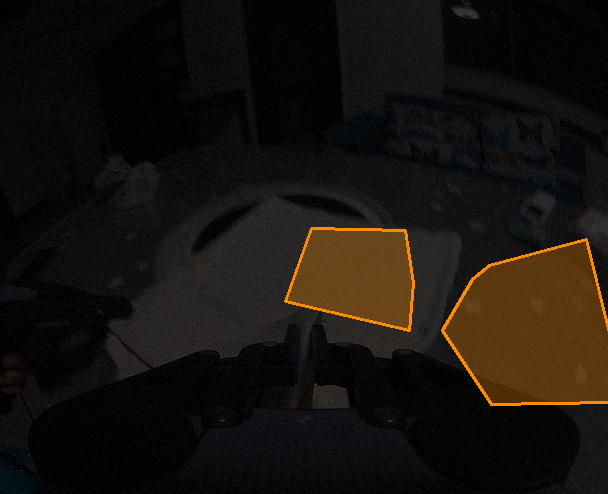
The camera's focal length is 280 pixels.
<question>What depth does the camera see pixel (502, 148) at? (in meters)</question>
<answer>1.376 meters</answer>
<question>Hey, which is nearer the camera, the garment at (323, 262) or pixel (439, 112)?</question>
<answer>the garment at (323, 262)</answer>
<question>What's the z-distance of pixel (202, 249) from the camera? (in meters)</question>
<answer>0.360 meters</answer>
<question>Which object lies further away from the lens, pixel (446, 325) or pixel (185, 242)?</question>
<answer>pixel (185, 242)</answer>
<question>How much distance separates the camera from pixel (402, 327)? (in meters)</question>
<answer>0.226 meters</answer>
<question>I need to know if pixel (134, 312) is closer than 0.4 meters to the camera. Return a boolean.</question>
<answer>true</answer>
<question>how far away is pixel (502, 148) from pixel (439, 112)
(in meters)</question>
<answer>0.488 meters</answer>
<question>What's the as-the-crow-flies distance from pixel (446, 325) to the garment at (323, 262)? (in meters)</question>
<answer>0.148 meters</answer>
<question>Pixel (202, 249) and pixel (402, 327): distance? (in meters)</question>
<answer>0.267 meters</answer>
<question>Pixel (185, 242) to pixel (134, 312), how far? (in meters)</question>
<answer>0.155 meters</answer>
